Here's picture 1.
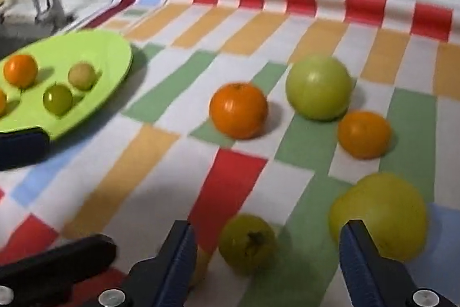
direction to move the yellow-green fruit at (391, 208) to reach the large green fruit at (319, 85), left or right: left
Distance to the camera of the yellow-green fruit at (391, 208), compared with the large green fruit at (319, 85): closer.
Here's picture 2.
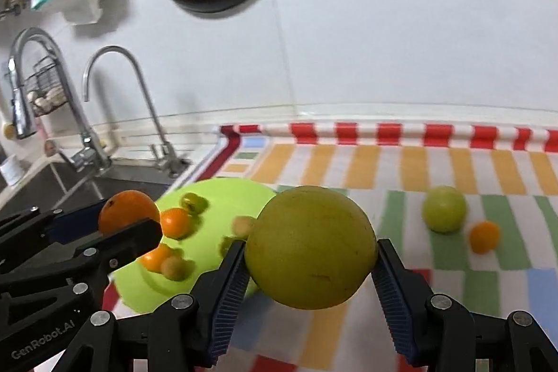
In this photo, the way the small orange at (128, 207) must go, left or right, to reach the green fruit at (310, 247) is right.
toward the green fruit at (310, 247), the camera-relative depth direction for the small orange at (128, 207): closer
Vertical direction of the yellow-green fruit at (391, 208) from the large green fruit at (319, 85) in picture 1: down
